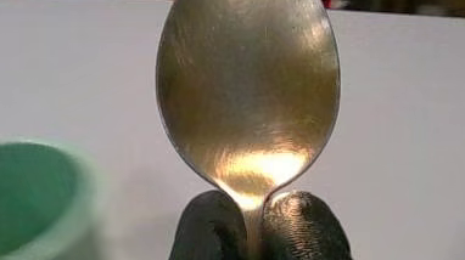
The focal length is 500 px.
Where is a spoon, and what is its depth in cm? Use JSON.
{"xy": [247, 57], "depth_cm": 11.4}
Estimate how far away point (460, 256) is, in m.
0.28
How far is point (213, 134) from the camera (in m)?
0.11
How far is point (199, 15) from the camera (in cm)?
11.3
